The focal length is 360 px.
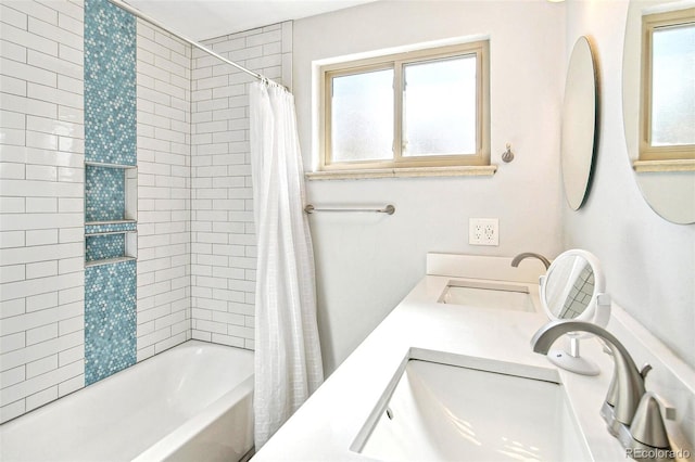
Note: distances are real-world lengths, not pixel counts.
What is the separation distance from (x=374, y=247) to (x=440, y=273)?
1.25 ft

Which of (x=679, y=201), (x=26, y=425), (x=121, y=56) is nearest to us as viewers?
(x=679, y=201)

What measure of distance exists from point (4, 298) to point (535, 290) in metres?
2.24

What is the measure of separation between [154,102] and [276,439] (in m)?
2.27

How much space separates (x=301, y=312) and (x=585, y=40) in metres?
1.67

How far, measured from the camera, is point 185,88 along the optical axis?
94.7 inches

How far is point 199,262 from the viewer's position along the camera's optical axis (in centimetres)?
246

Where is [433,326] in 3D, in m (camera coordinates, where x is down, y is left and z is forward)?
(0.28, -0.25, 1.04)

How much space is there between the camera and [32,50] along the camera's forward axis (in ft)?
5.21

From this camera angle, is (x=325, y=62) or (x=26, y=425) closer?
(x=26, y=425)

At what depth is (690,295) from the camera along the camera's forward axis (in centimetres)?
56

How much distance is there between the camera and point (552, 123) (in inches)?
63.7

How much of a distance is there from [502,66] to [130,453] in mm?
2667

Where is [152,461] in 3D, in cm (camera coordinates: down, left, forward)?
(84, 71, 131)

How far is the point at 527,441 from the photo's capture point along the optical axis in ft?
2.37

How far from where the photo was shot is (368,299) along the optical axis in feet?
6.54

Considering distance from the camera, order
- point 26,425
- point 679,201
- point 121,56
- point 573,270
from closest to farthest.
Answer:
point 679,201, point 573,270, point 26,425, point 121,56

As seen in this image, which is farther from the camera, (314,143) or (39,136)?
(314,143)

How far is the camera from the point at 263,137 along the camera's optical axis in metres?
1.80

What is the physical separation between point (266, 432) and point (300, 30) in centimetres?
219

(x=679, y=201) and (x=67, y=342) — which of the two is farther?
(x=67, y=342)

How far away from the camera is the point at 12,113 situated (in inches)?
59.8

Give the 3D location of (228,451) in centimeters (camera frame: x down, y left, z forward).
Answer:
(104, 56, 168)
